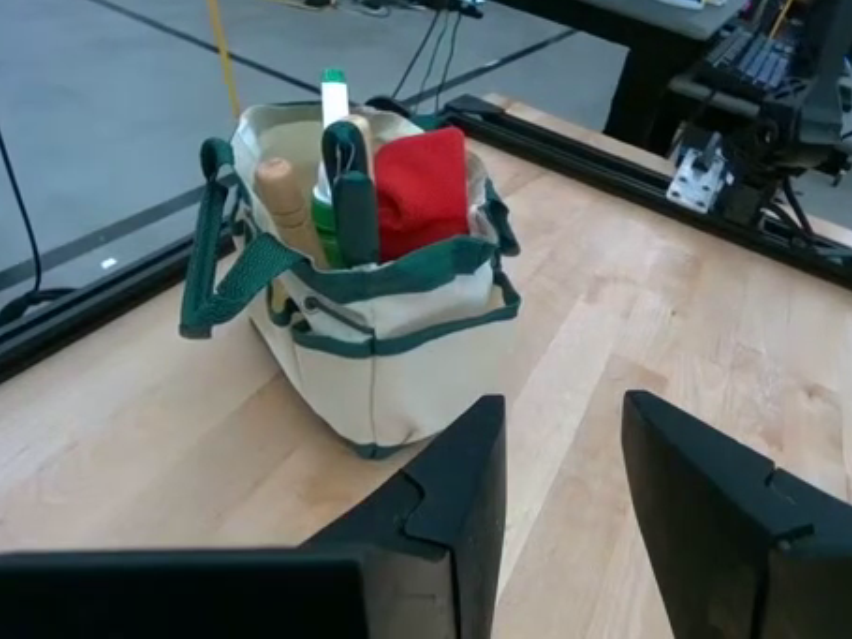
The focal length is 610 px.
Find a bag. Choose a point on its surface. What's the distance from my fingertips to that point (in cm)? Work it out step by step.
Where the fingertips would meet: at (559, 414), depth ≈ 11.0 cm
Bag: at (388, 336), depth ≈ 28.6 cm
Forward = object depth - fingertip depth = 28.6 - 11.0 = 17.6 cm
Right of the fingertips ≈ -6.4 cm
Down from the fingertips ≈ -0.6 cm
Straight-line distance = √(forward² + right² + down²) = √(17.6² + (-6.4)² + (-0.6)²) = 18.7 cm
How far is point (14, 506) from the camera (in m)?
0.29
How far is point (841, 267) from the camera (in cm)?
66.5
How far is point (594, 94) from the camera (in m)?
3.75
